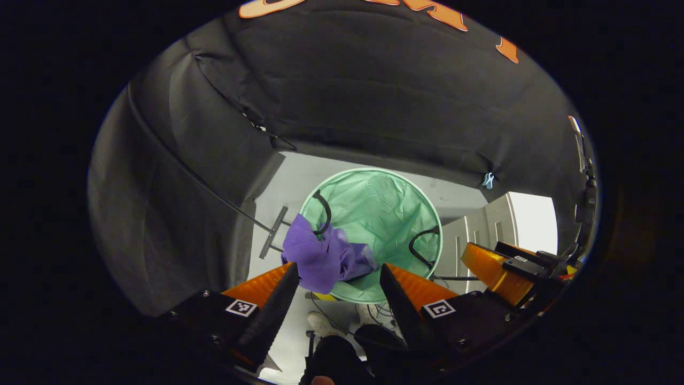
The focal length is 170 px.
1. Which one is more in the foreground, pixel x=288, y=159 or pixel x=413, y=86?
Pixel x=413, y=86.
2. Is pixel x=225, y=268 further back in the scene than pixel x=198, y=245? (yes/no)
Yes.
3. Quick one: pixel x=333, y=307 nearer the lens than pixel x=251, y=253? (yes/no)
Yes.
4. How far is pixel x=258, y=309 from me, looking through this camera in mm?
Approximately 61 mm.
